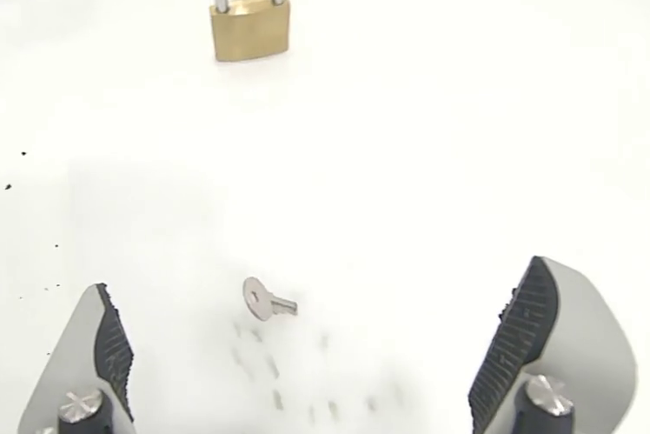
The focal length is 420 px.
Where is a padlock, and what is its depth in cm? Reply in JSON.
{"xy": [251, 26], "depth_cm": 22.8}
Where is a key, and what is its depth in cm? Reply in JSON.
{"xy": [262, 303], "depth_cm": 19.1}
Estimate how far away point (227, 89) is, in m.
0.235
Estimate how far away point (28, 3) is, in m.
0.253
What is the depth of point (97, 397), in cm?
8.3
